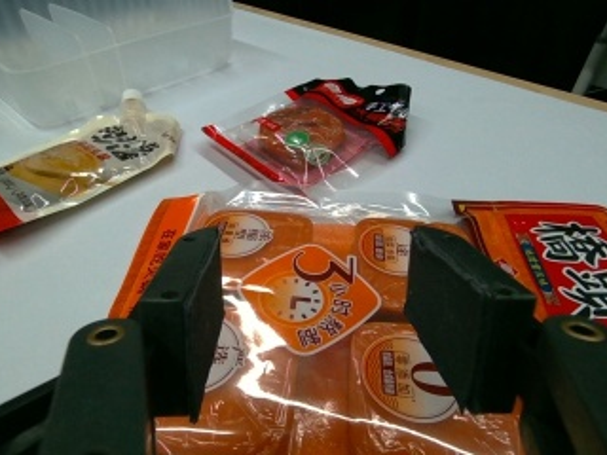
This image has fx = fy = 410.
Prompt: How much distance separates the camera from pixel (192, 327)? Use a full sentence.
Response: The z-distance from the camera to pixel (192, 327) is 0.071 meters.

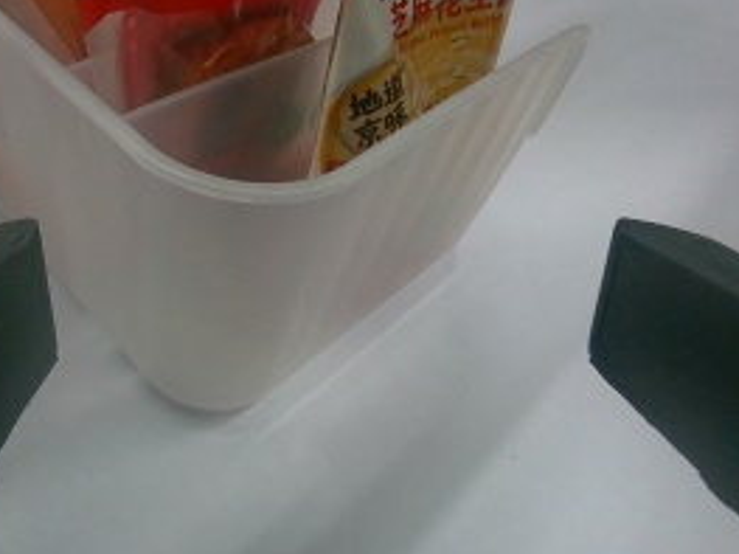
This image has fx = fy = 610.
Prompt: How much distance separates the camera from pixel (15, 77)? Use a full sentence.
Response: The z-distance from the camera to pixel (15, 77) is 0.108 meters.

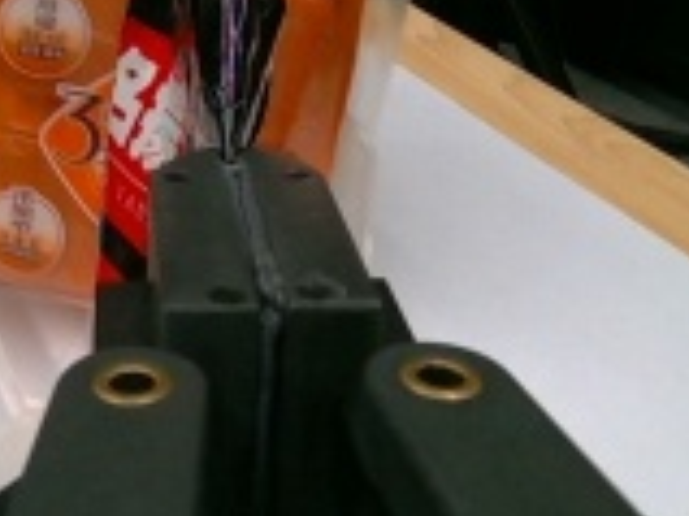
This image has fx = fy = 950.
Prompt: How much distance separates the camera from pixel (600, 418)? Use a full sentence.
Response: The z-distance from the camera to pixel (600, 418) is 0.371 meters.

